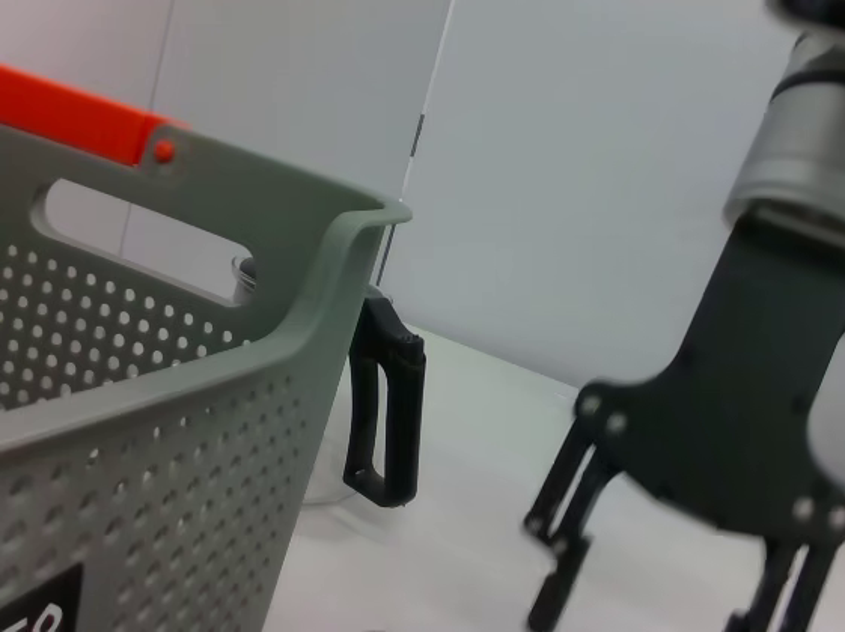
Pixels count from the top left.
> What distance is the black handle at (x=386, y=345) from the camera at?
approximately 47.7 centimeters
